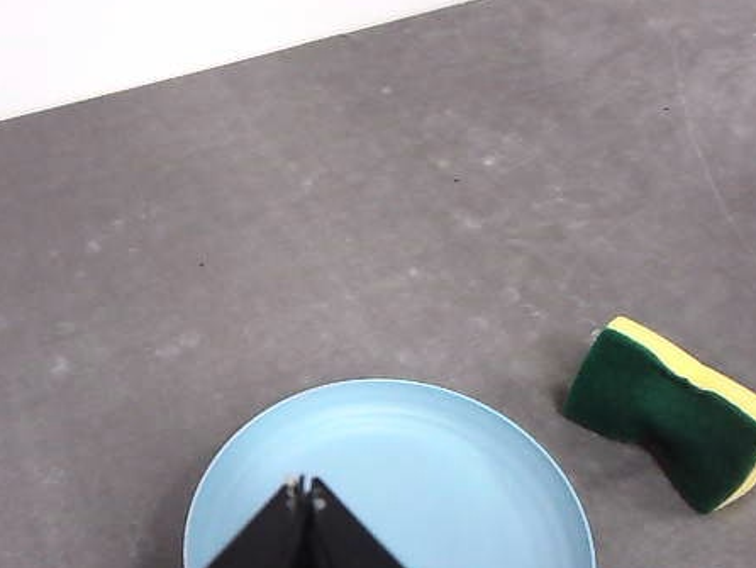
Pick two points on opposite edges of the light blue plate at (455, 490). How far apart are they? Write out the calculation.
Physical span ≈ 19.7 cm
Edges: (213, 462), (593, 542)
Span in the image = √((593 − 213)² + (542 − 462)²) = 388 px
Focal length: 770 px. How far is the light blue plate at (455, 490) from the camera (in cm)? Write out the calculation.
Depth = focal length × physical span / span in the image = 770 × 19.7 / 388 = 39.1 cm
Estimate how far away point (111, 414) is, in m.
0.479
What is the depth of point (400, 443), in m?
0.448
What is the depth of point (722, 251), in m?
0.570
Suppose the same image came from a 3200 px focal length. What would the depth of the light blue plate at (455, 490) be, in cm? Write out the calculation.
Depth = focal length × physical span / span in the image = 3200 × 19.7 / 388 = 162.5 cm
